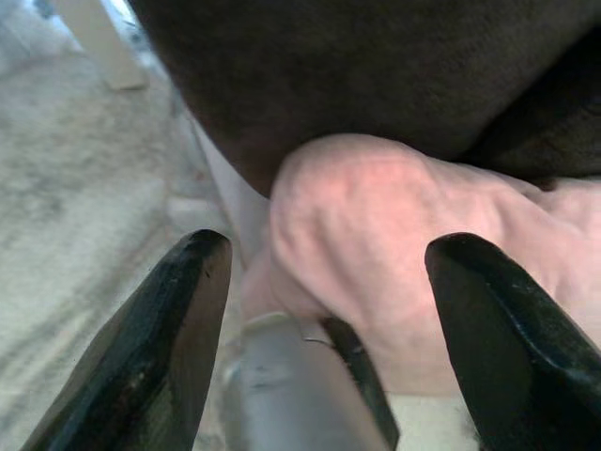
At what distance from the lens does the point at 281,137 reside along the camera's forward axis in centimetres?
23.8

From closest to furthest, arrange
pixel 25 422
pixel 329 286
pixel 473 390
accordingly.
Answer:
pixel 473 390
pixel 329 286
pixel 25 422

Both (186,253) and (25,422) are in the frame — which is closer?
(186,253)

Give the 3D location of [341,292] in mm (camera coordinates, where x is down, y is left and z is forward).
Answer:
(37, -20, 202)

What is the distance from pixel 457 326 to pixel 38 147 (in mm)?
599

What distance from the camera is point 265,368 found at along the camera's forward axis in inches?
7.68

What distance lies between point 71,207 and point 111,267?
0.099 metres

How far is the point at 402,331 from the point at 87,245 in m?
0.437

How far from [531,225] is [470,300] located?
0.558ft

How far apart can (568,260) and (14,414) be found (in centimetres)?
56.3

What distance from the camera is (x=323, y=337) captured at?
8.36 inches

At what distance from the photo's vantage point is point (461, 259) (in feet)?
0.272

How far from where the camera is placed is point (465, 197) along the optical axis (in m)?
0.221

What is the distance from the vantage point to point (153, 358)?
0.182 feet

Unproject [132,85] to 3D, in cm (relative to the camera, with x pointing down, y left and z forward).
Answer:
(-20.2, 24.7, 54.7)

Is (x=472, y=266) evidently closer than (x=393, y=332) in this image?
Yes

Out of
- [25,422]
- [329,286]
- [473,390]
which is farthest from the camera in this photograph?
[25,422]

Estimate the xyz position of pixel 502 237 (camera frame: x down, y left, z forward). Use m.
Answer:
(0.008, -0.119, 0.225)

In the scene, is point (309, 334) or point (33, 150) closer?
point (309, 334)

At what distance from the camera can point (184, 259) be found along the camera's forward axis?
7.6 cm

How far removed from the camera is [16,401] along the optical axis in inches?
17.13

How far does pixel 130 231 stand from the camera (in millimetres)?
497

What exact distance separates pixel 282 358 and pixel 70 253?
1.331 feet
